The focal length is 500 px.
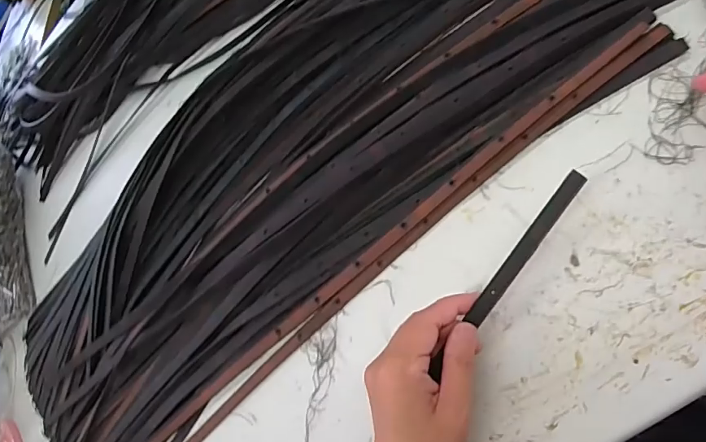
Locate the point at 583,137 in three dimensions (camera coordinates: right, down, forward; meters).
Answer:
(0.169, -0.065, 0.341)

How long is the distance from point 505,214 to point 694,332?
0.532ft

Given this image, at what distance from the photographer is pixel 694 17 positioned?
0.313 m

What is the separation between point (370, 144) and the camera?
414 millimetres

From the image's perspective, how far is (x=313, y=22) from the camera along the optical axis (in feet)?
1.500

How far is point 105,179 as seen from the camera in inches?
26.38

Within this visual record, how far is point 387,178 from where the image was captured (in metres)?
0.402

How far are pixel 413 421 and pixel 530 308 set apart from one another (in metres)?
0.118

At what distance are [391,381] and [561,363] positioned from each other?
11.9 cm

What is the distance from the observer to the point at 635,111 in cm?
32.4

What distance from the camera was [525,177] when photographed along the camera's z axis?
357 millimetres

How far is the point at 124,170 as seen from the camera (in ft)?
2.121

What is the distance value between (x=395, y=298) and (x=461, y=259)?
0.199 ft

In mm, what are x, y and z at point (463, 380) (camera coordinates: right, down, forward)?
(68, 103, 306)

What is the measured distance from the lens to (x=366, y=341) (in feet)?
1.282

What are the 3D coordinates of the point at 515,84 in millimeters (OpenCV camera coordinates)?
(121, -108, 365)
